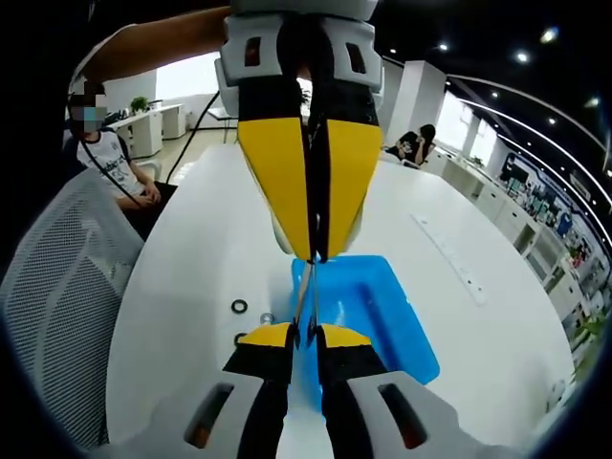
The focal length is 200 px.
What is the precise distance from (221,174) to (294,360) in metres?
0.45

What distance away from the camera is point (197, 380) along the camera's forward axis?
0.14 meters

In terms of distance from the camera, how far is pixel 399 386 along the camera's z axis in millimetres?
48

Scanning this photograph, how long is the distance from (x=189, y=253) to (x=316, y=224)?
256 mm

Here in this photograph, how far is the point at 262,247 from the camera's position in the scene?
0.30 metres

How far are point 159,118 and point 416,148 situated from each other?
12.495ft

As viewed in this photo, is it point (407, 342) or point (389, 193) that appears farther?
point (389, 193)

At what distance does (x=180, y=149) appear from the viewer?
265.1 cm

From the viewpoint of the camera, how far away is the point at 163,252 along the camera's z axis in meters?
0.24

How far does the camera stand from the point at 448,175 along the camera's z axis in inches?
94.89

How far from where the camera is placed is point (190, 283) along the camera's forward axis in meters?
0.22

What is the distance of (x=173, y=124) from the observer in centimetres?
287.7

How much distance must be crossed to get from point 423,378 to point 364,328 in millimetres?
98

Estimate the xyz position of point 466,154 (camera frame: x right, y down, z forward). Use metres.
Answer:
(4.337, -2.176, 3.976)

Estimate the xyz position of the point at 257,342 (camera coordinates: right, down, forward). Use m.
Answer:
(-0.023, 0.050, 0.081)

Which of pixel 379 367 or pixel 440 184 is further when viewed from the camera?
pixel 440 184

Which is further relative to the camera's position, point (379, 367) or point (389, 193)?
point (389, 193)
